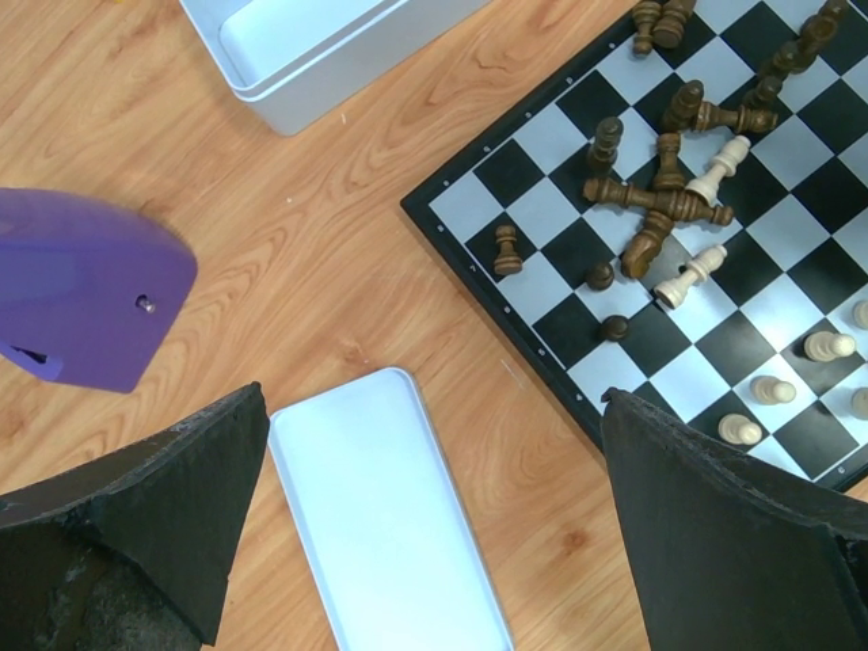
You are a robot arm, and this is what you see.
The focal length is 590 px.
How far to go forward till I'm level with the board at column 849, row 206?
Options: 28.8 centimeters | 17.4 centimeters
17.4 centimeters
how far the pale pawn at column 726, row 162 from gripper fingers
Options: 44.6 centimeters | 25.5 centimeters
25.5 centimeters
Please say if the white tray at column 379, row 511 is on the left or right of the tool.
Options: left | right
left
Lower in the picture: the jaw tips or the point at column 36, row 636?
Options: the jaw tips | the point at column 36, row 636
the point at column 36, row 636
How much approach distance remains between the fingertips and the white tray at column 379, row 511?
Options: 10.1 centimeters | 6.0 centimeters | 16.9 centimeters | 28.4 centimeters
6.0 centimeters
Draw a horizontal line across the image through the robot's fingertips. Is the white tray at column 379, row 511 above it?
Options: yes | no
no
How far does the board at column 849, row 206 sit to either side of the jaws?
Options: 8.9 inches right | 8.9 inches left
8.9 inches right
